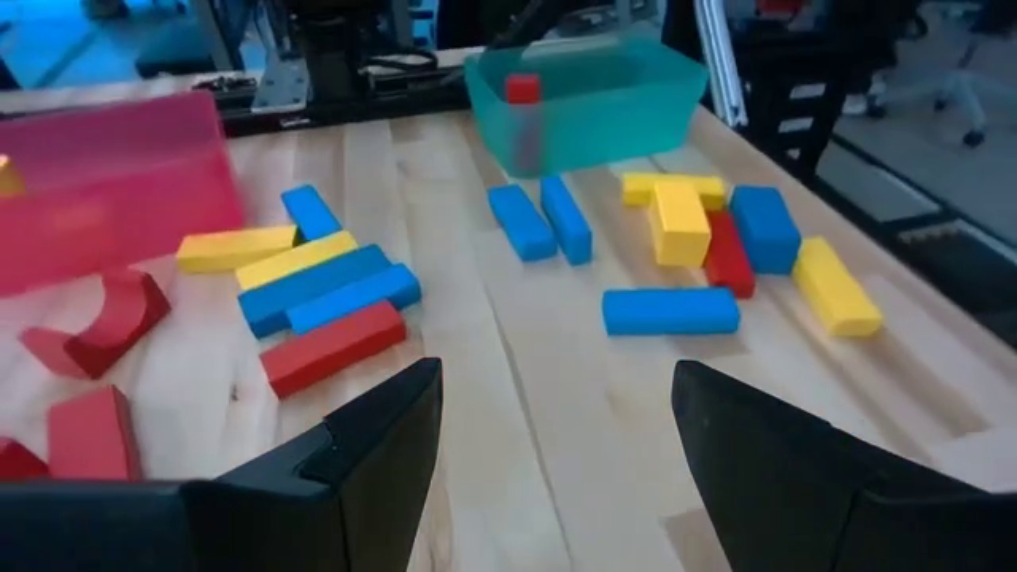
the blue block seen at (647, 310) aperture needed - 2.6 cm
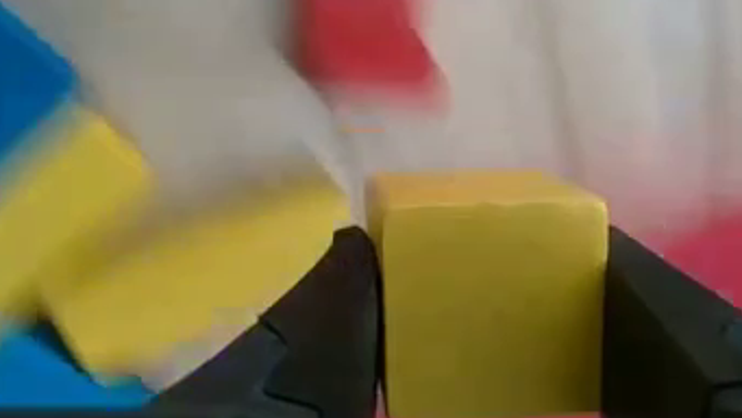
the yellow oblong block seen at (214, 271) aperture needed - 3.0 cm
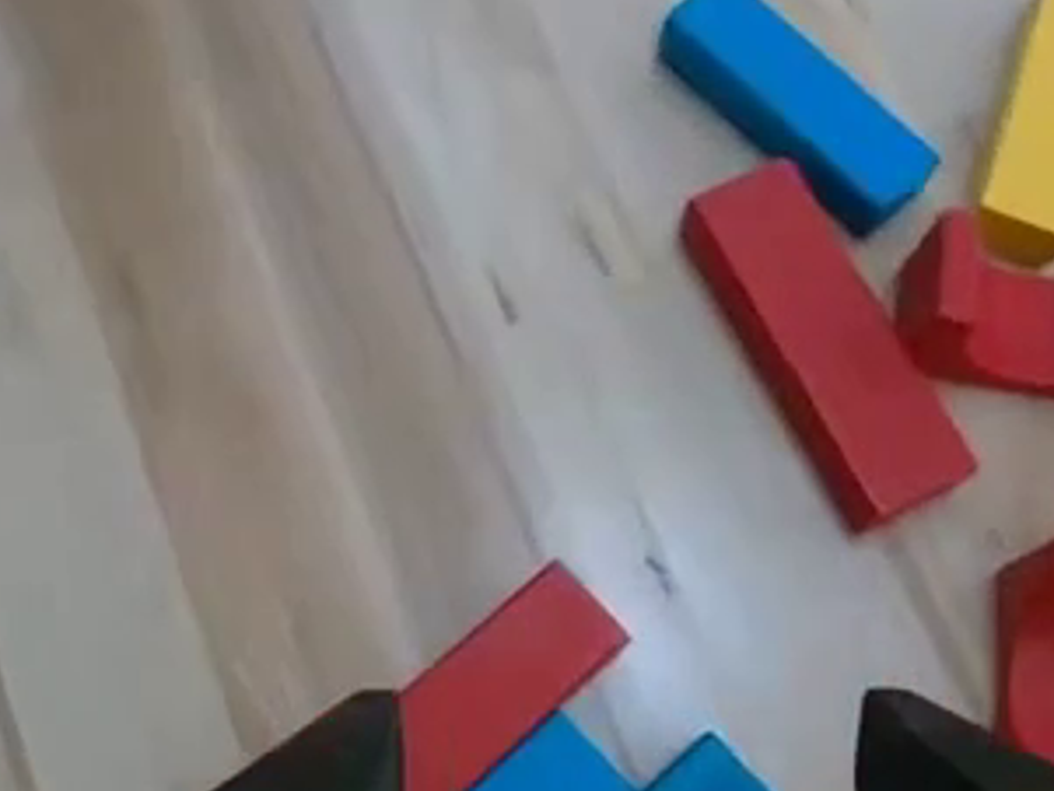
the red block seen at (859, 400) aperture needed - 3.3 cm
